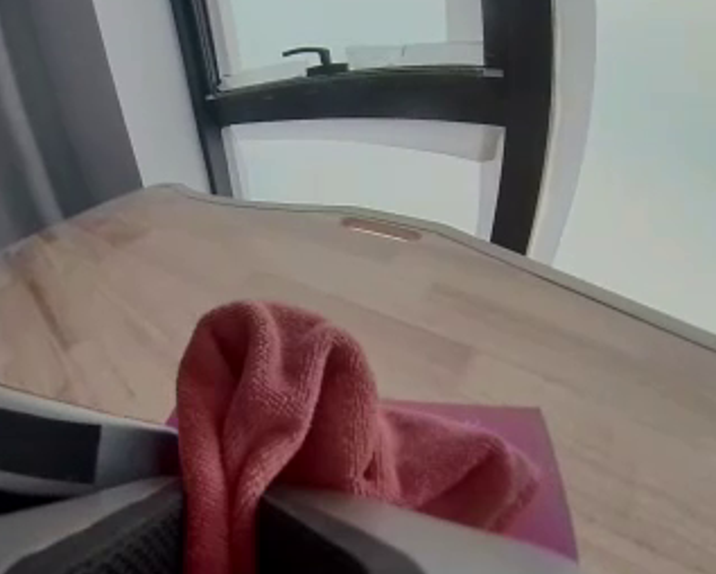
Q: depth of the point at (150, 157)
A: 858 millimetres
Q: Where along the depth axis is the point at (263, 410), counting from the camera?
A: 85 millimetres
Q: Along the viewing direction, how far away is the point at (159, 550)?
A: 61 millimetres
Q: Seen from the camera, which is farther off, the point at (77, 416) or the point at (10, 84)?
A: the point at (10, 84)
Q: Is the separation between the point at (156, 177) and the camera under 400 millimetres?
A: no
Q: From this vantage point, how far off is the point at (23, 118)?
A: 832 millimetres
Q: Could you tell me how far apart the point at (77, 416) and the point at (263, 410) really are?
A: 59 millimetres
